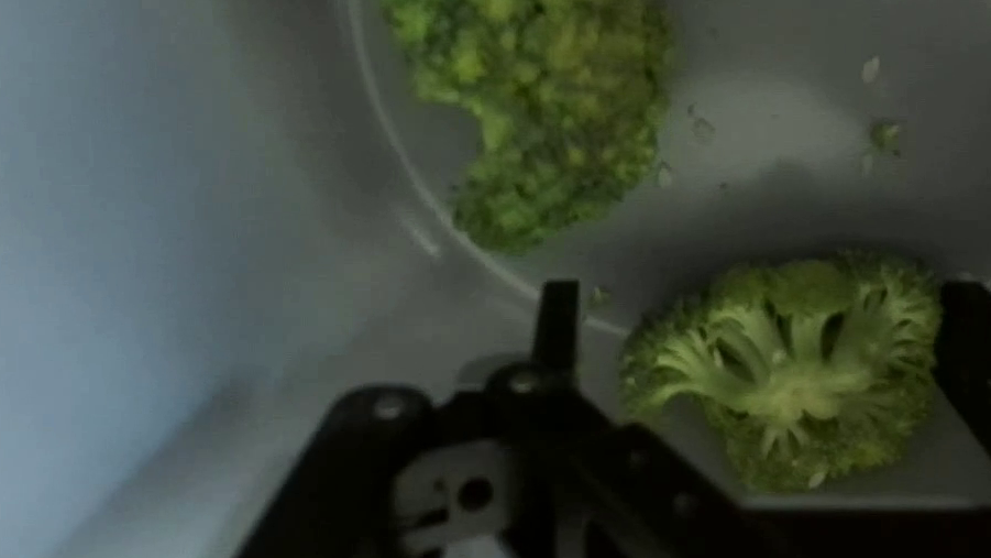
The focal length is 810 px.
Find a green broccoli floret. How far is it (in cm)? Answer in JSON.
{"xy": [797, 372], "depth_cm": 16.5}
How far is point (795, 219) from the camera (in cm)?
17.9
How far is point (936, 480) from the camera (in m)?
0.174
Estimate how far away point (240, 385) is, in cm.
13.3
